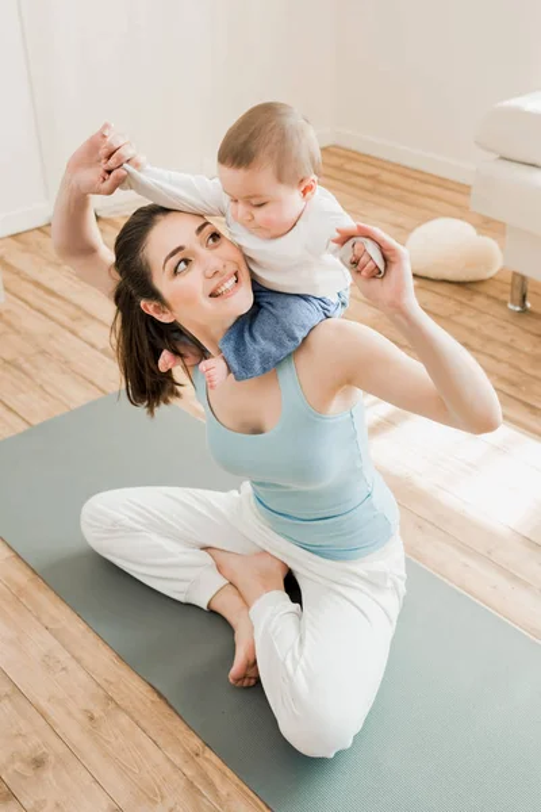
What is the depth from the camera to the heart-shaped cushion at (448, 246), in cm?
303.3
